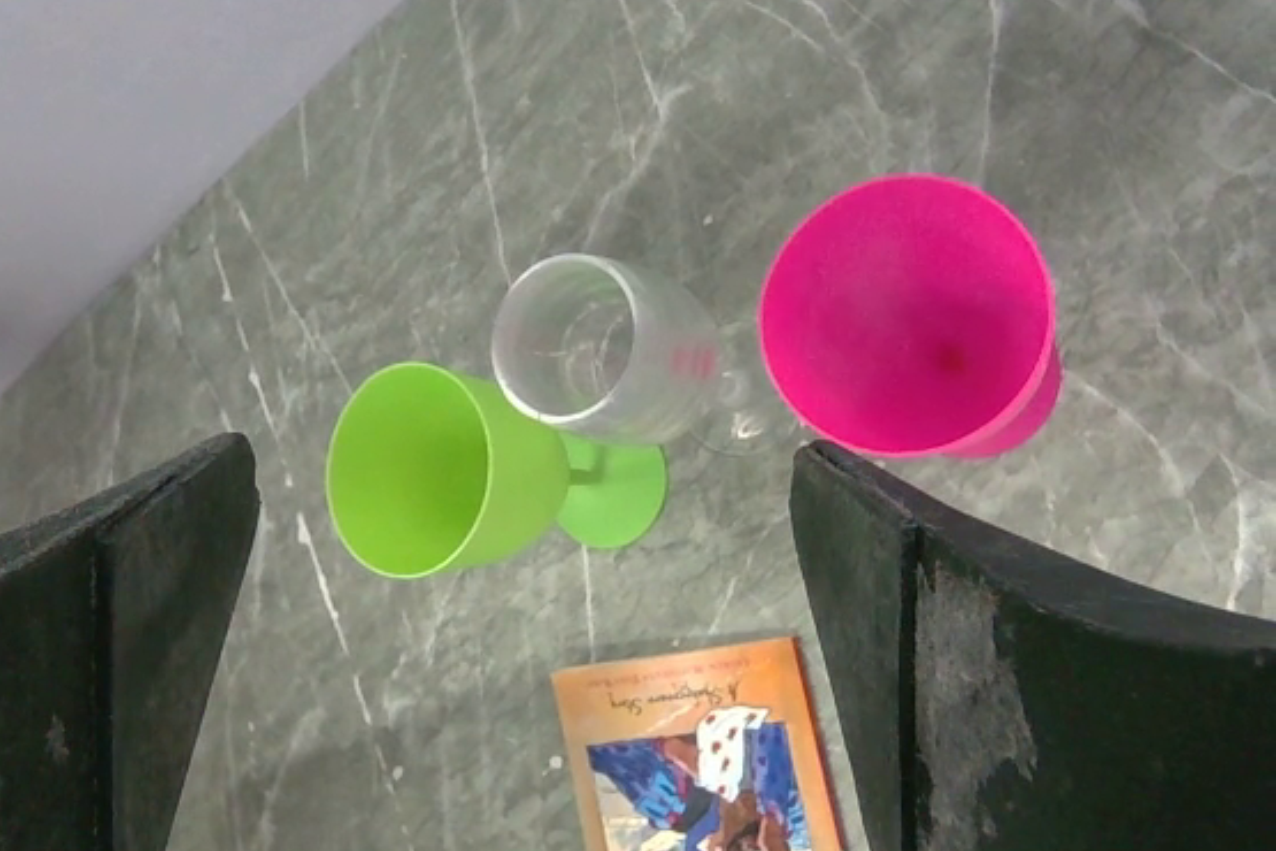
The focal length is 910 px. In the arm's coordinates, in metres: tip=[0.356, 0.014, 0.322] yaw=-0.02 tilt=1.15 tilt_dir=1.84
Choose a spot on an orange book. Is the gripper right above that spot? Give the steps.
Orange book: at (690, 748)
Where the gripper would land: (916, 488)
Error right in the image ~ -0.110 m
Error up in the image ~ -0.124 m
Image right, in the arm's axes = (cos(yaw), sin(yaw)) = (cos(-0.02), sin(-0.02)) = (1.000, -0.020)
Image up, in the arm's axes = (-sin(yaw), cos(yaw)) = (0.020, 1.000)
Move = error right * image right + error up * image up = -0.110 * (1.000, -0.020) + (-0.124) * (0.020, 1.000) = (-0.112, -0.122) m
Goal = tip + move = (0.356, 0.014) + (-0.112, -0.122) = (0.244, -0.108) m
Length of the move = sqrt((-0.112)**2 + (-0.122)**2) = 0.166 m
Lined up (within 0.02 m)? 0.166 >= 0.02, so no
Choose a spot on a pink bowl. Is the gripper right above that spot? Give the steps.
Pink bowl: at (911, 300)
Where the gripper would land: (916, 488)
Error right in the image ~ 0.021 m
Error up in the image ~ 0.064 m
Image right, in the arm's axes = (cos(yaw), sin(yaw)) = (cos(-0.02), sin(-0.02)) = (1.000, -0.020)
Image up, in the arm's axes = (-sin(yaw), cos(yaw)) = (0.020, 1.000)
Move = error right * image right + error up * image up = 0.021 * (1.000, -0.020) + 0.064 * (0.020, 1.000) = (0.022, 0.064) m
Goal = tip + move = (0.356, 0.014) + (0.022, 0.064) = (0.378, 0.078) m
Length of the move = sqrt(0.022**2 + 0.064**2) = 0.068 m
Lined up (within 0.02 m)? 0.068 >= 0.02, so no
